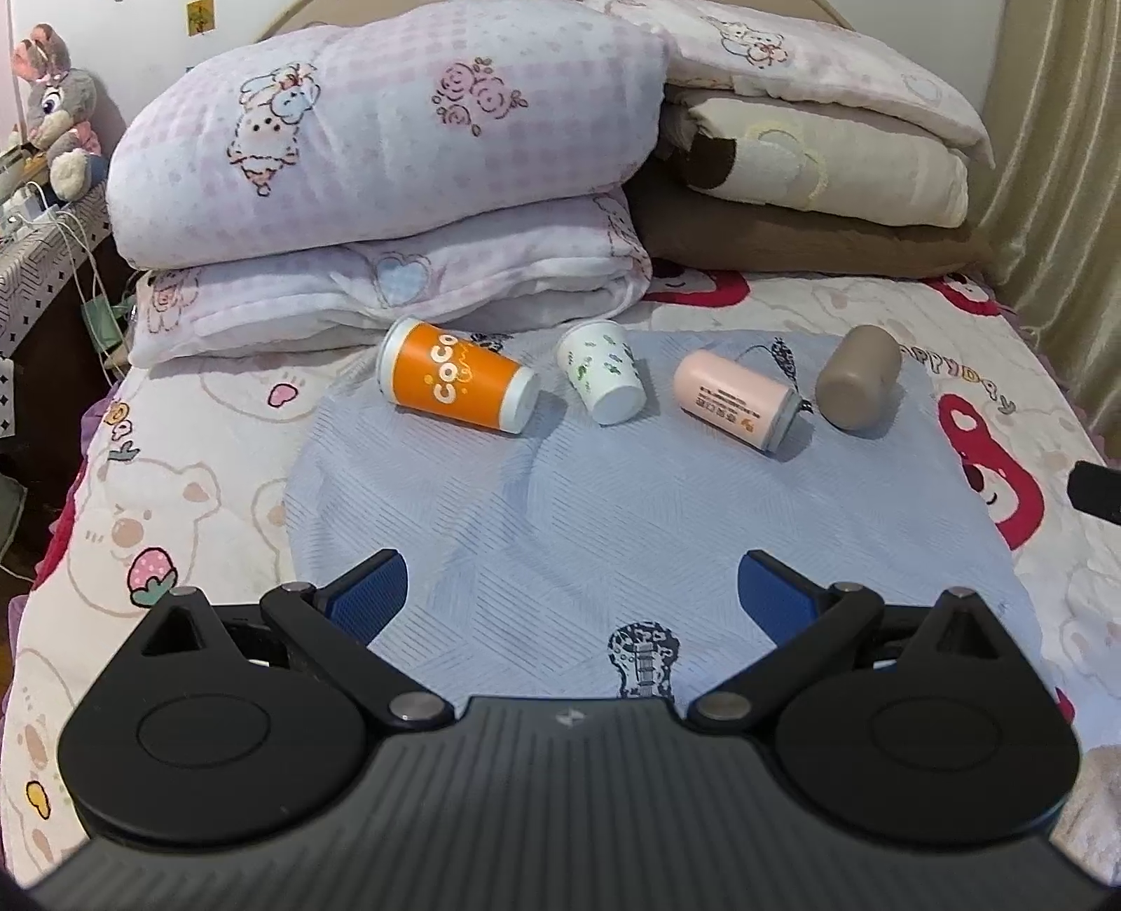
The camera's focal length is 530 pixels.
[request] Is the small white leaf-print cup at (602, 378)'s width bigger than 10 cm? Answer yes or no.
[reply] no
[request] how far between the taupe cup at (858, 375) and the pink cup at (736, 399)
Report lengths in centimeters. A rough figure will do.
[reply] 13 cm
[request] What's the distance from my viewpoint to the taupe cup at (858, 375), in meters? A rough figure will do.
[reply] 0.44 m
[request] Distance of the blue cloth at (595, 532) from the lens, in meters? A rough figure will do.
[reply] 0.41 m
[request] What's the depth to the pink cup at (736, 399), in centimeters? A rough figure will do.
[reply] 44 cm
